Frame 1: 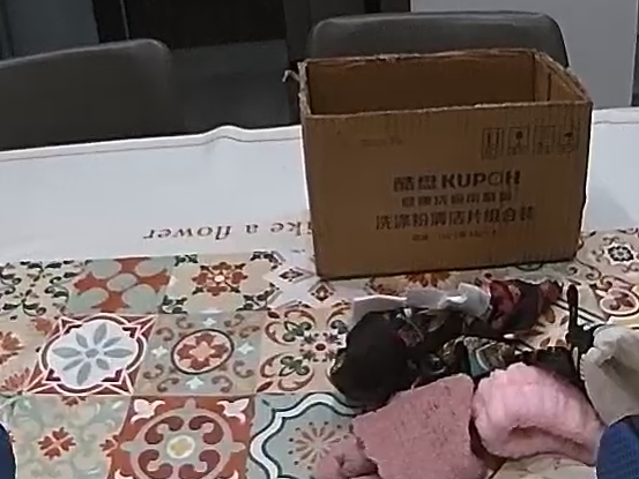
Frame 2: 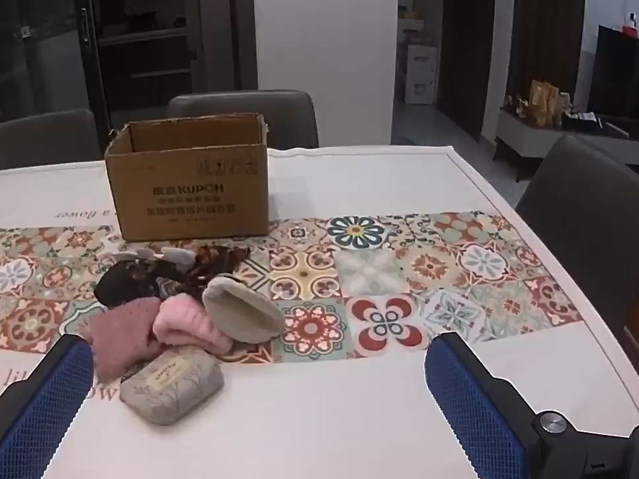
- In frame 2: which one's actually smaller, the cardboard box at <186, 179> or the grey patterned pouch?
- the grey patterned pouch
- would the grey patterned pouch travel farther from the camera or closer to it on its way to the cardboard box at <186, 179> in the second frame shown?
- farther
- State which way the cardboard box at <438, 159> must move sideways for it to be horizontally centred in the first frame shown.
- left
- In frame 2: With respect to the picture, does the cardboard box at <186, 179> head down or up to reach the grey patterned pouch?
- down
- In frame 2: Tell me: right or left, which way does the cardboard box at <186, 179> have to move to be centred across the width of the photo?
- right
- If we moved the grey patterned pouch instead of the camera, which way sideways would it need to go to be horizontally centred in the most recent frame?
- right
